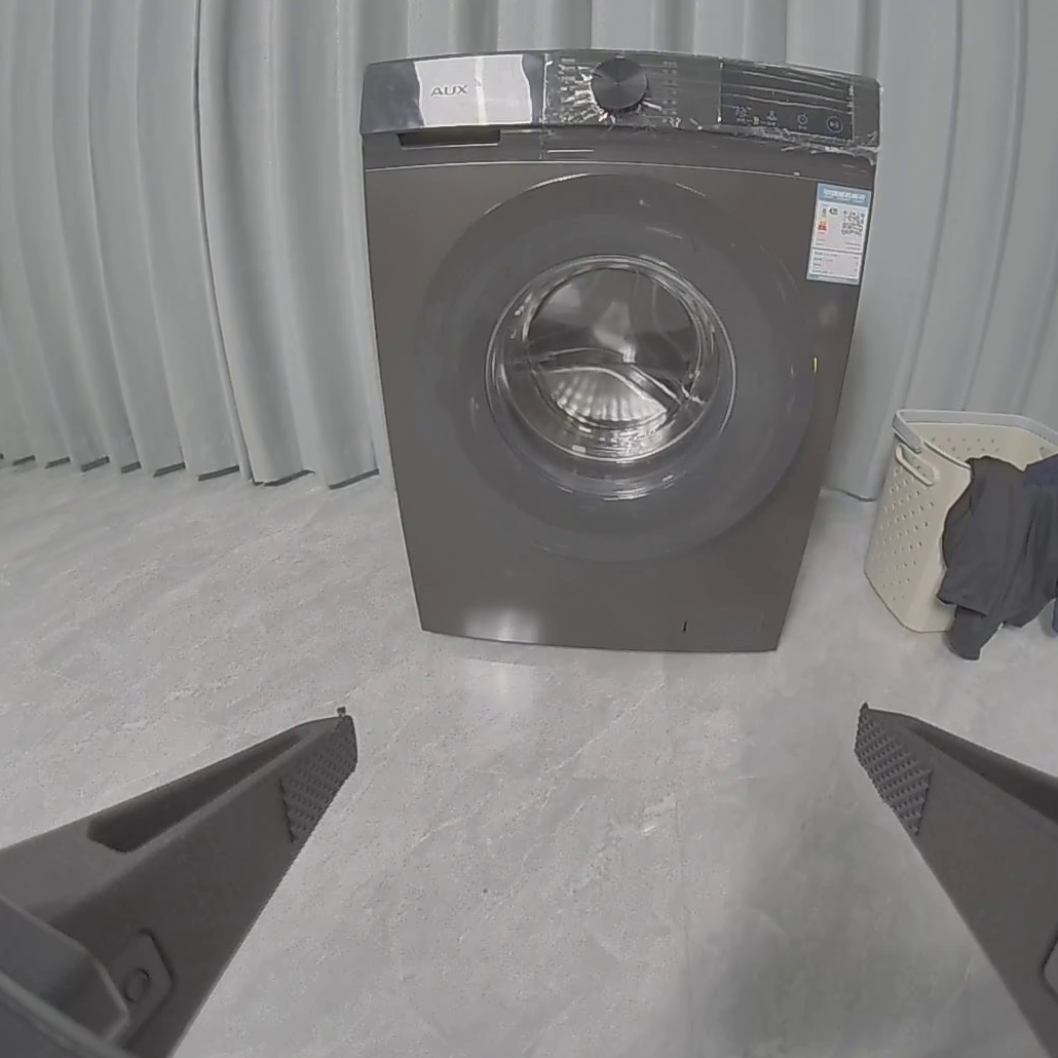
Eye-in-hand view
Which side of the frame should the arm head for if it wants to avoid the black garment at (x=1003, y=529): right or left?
Left.
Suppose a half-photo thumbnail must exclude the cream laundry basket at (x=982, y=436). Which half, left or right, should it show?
Left.
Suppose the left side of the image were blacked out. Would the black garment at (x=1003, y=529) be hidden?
No.
